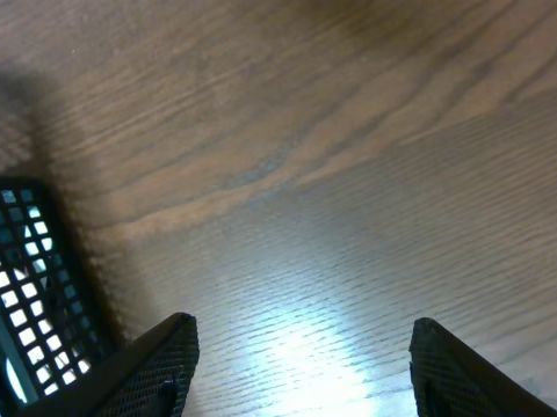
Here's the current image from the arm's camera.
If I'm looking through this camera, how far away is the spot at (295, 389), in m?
It's about 0.279 m away.
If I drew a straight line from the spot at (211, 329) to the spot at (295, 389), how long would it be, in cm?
Straight line: 7.7 cm.
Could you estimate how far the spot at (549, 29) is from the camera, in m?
0.215 m.
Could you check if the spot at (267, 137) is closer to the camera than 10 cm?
Nope.
